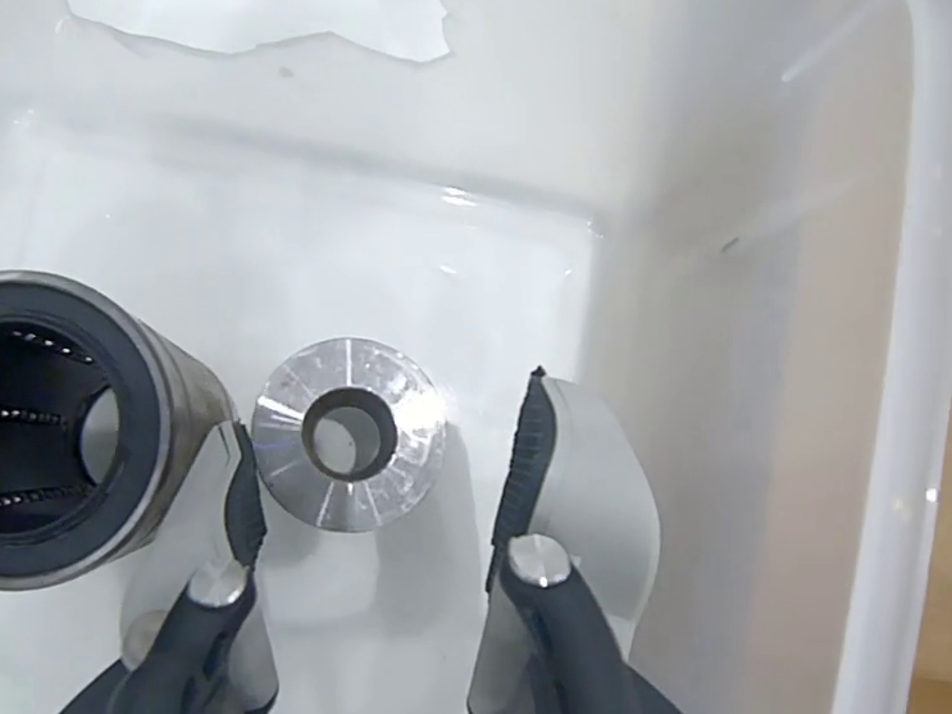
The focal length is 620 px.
1. Is the small silver bushing at column 345, row 481's width under 0.84 inches?
Nope
2. At what distance from the camera does the small silver bushing at column 345, row 481 appear? (in inches) Roughly is fine.
About 5 inches
3. Find the real distance, not the image one, between the dark-bored linear bearing at column 13, row 427 and the small silver bushing at column 345, row 481. (in inches) Roughly is fine.
About 3 inches
